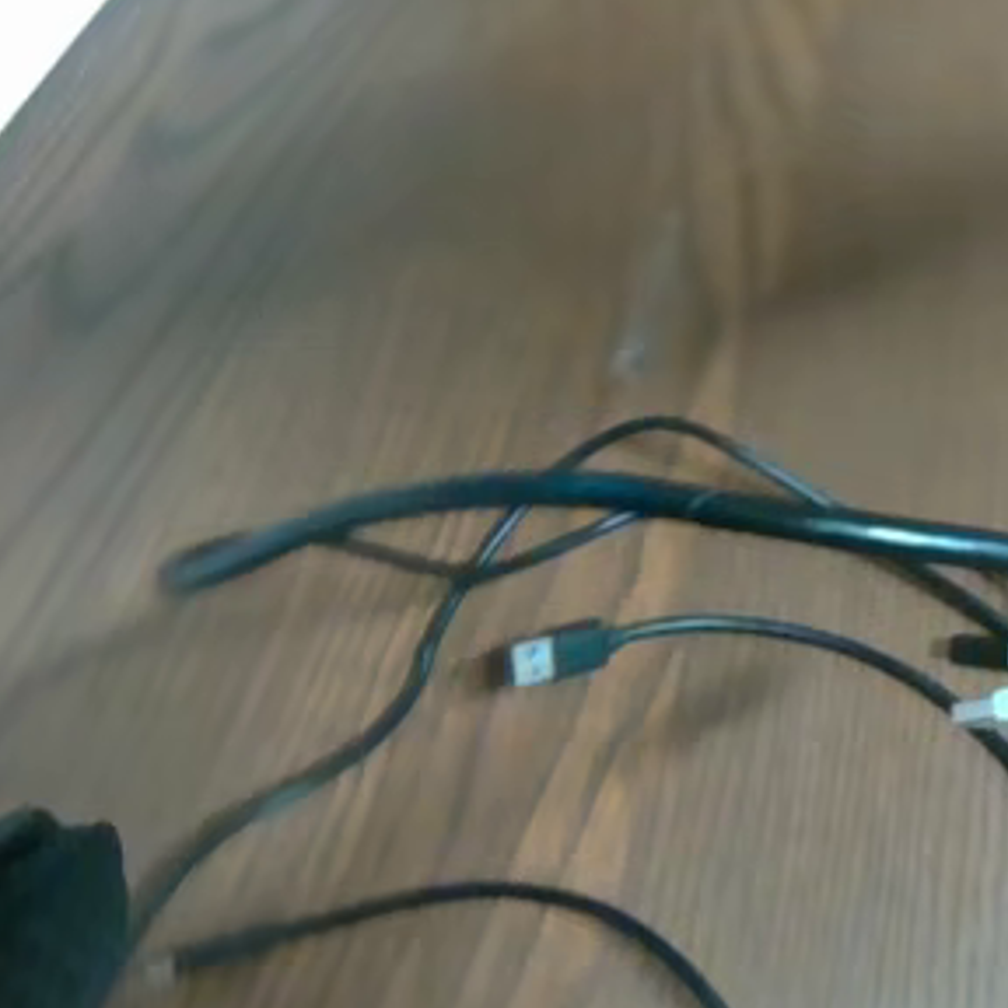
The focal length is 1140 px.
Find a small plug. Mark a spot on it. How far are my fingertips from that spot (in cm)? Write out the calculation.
Where the fingertips would meet: pixel (641, 880), depth ≈ 9.5 cm
Small plug: pixel (568, 649), depth ≈ 34.8 cm
Forward = object depth - fingertip depth = 34.8 - 9.5 = 25.3 cm
Right of the fingertips ≈ -2.5 cm
Down from the fingertips ≈ 1.9 cm
Straight-line distance = √(forward² + right² + down²) = √(25.3² + (-2.5)² + 1.9²) = 25.5 cm
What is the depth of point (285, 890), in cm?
31.4
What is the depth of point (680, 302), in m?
0.425
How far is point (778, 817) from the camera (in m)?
0.318
